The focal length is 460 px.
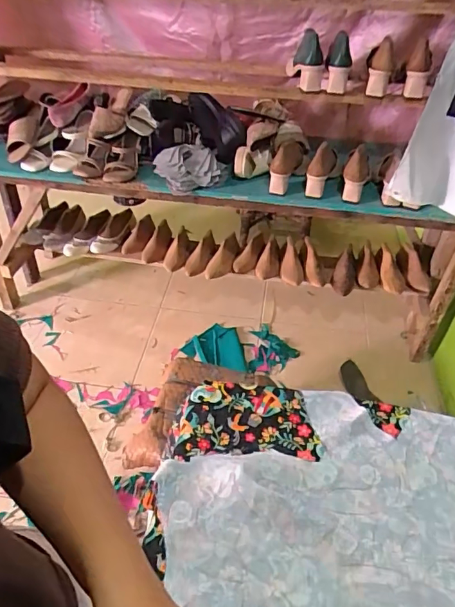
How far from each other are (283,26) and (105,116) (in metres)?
0.566

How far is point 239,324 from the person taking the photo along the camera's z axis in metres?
1.761

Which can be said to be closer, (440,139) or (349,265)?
(440,139)

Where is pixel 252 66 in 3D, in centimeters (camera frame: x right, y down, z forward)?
(7.1, -67.6, 132.2)

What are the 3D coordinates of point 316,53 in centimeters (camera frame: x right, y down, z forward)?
(22.5, -63.1, 117.1)

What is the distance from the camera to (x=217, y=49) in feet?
4.374

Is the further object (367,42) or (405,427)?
(367,42)

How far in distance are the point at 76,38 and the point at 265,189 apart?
0.754 meters

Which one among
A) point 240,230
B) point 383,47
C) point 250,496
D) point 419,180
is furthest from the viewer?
point 240,230

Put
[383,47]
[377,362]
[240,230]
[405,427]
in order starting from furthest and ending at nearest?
1. [240,230]
2. [377,362]
3. [383,47]
4. [405,427]

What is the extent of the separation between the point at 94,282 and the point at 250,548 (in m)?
1.546

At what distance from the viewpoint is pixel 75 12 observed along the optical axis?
134.7cm

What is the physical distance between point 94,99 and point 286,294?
100.9 centimetres

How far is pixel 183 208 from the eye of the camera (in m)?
2.090

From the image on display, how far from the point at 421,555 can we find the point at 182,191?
3.368 feet

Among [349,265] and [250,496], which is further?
[349,265]

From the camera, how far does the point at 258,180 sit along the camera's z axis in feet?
4.327

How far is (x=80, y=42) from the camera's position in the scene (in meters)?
1.411

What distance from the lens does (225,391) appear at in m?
0.666

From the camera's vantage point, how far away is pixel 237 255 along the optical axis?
1.631 meters

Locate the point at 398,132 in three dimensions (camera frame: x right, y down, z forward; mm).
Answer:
(550, -552, 1493)

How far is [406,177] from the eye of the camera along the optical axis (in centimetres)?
117.2

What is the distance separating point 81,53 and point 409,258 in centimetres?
125.0
